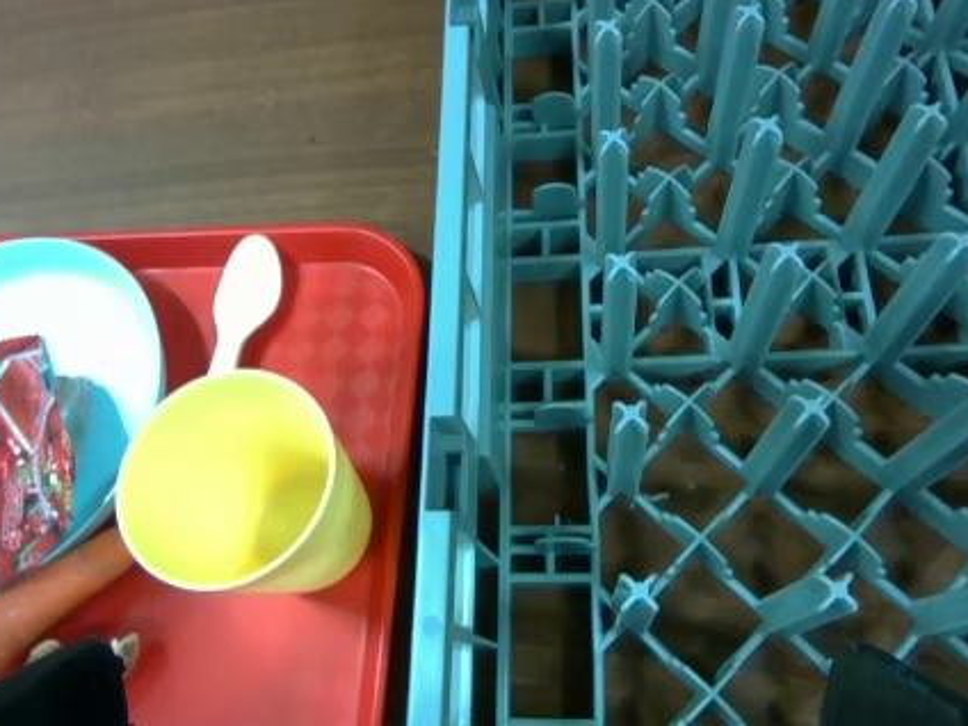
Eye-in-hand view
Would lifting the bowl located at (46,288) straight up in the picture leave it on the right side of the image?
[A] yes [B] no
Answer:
[B]
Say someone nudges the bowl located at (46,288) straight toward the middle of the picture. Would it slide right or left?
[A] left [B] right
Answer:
[B]
